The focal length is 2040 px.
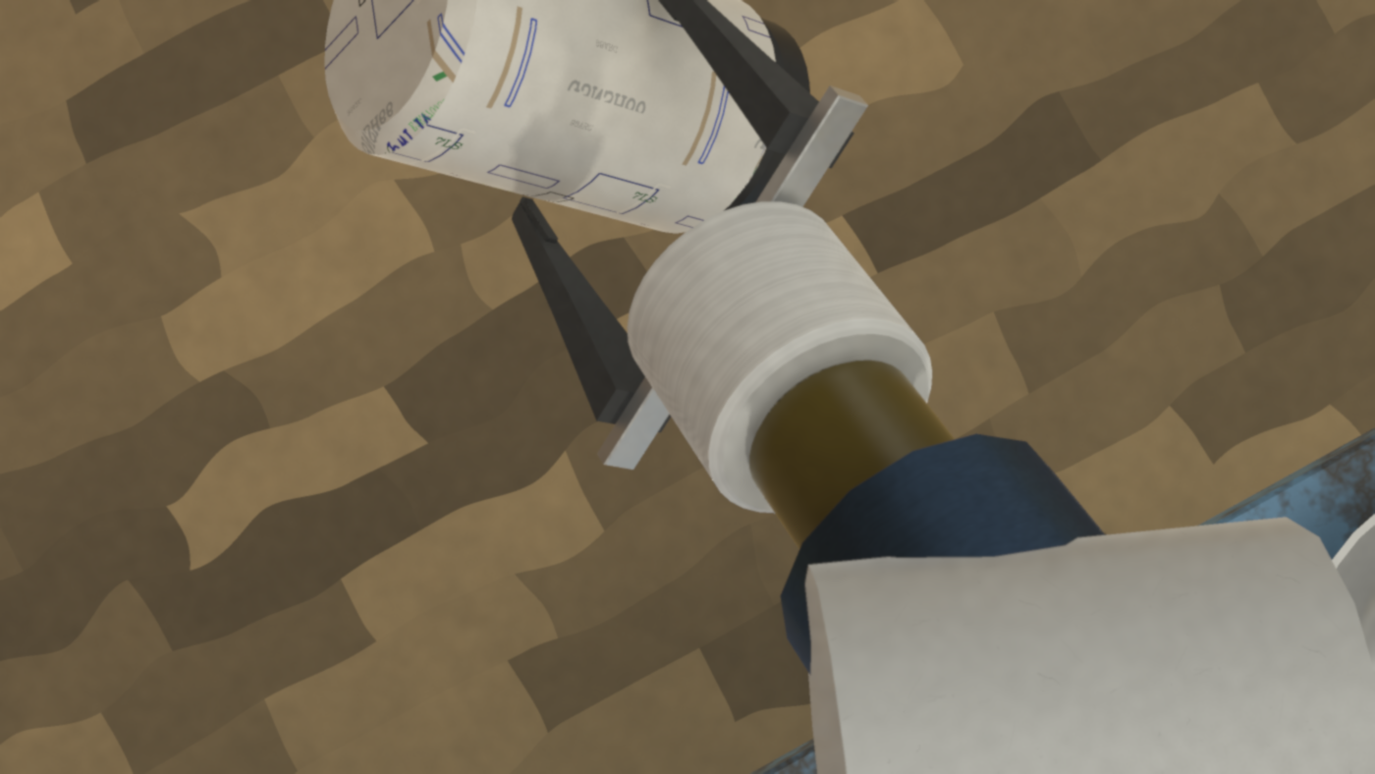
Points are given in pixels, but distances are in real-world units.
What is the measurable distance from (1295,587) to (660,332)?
0.615 ft

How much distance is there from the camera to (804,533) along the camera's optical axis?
50.6 cm

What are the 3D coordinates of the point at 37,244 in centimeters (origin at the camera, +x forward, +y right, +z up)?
(148.4, -47.2, 10.4)

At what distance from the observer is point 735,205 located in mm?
672

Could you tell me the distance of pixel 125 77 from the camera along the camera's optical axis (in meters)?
1.497

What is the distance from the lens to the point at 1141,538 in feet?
1.497

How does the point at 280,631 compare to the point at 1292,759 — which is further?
the point at 280,631

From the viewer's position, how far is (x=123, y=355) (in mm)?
1476

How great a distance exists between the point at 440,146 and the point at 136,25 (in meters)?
0.977

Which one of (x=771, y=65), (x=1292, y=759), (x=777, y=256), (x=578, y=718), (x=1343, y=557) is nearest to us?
(x=1292, y=759)

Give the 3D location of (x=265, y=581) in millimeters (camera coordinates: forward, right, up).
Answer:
(1460, -302, -139)

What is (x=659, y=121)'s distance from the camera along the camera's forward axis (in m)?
0.629

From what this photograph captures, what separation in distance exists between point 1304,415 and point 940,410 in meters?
0.263

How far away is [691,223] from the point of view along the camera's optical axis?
670 mm

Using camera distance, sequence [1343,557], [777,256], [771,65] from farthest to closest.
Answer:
[1343,557]
[771,65]
[777,256]

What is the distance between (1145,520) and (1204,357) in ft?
0.415

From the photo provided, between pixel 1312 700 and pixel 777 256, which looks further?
pixel 777 256

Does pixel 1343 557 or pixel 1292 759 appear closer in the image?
pixel 1292 759

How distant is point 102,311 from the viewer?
4.854 feet

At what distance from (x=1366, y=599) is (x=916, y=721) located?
44.1 cm

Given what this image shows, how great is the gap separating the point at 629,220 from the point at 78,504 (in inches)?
35.78

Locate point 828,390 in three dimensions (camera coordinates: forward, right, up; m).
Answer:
(0.513, 0.035, -0.001)

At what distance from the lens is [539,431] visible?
4.829 feet
